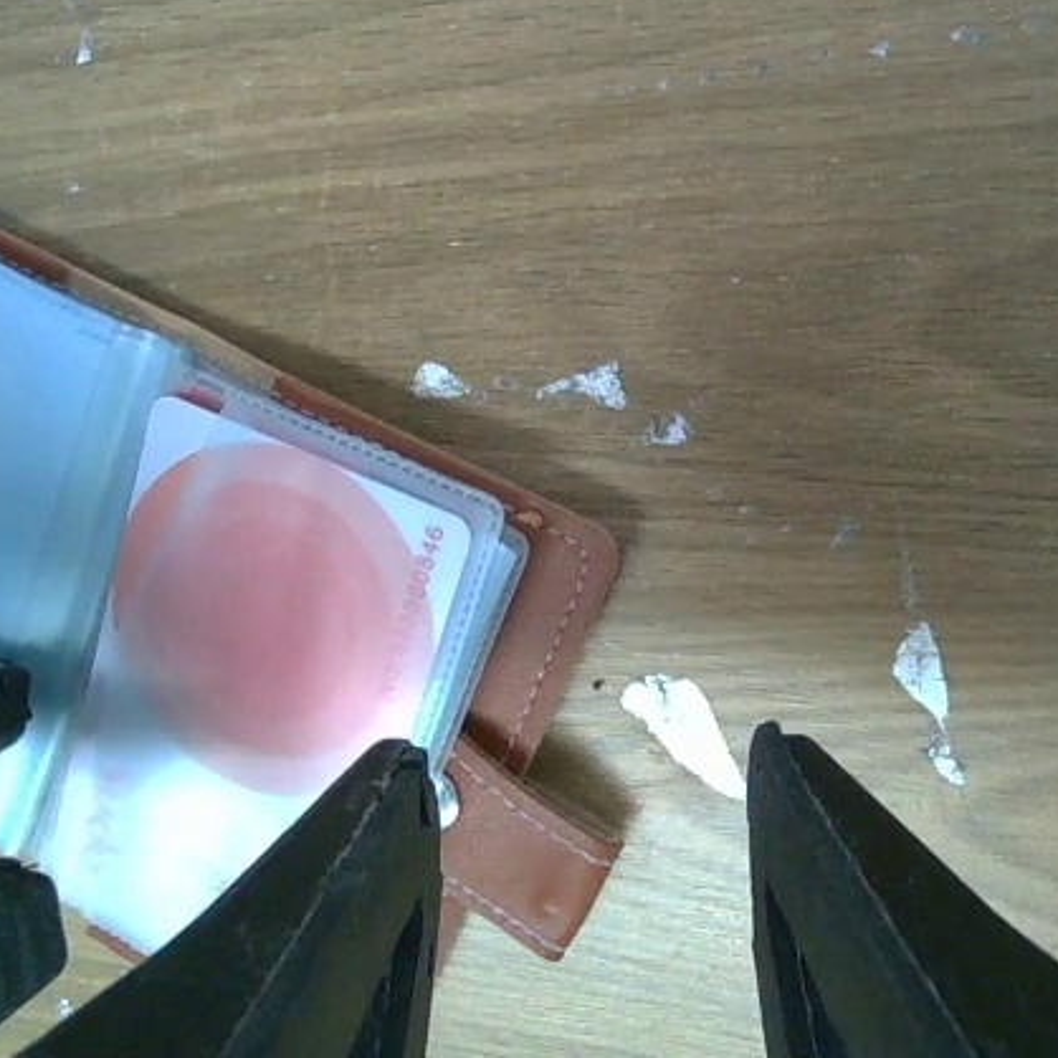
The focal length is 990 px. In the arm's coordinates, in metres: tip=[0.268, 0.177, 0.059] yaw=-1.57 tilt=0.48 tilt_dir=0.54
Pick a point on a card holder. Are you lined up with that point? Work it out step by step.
Card holder: pixel (82, 375)
Going straight down, the gripper lands at: (681, 665)
Gap right in the picture ~ -0.093 m
Gap up in the picture ~ 0.043 m
Picture right, in the arm's axes = (cos(yaw), sin(yaw)) = (cos(-1.57), sin(-1.57)) = (0.001, -1.000)
Picture up, in the arm's axes = (-sin(yaw), cos(yaw)) = (1.000, 0.001)
Move = gap right * picture right + gap up * picture up = -0.093 * (0.001, -1.000) + 0.043 * (1.000, 0.001) = (0.043, 0.093) m
Goal = tip + move = (0.268, 0.177) + (0.043, 0.093) = (0.311, 0.270) m
Distance to move = sqrt(0.043**2 + 0.093**2) = 0.102 m
Lined up (within 0.02 m)? 0.102 >= 0.02, so no
